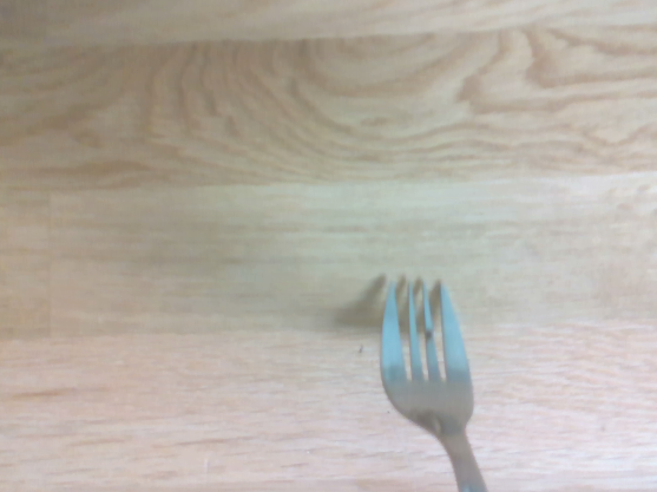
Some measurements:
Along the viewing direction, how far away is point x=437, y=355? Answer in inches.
9.1
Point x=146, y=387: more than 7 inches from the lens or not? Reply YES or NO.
YES
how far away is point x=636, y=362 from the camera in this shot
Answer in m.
0.238
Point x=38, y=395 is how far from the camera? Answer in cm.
24.4
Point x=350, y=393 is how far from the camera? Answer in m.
0.241
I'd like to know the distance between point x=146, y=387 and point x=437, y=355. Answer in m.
0.098
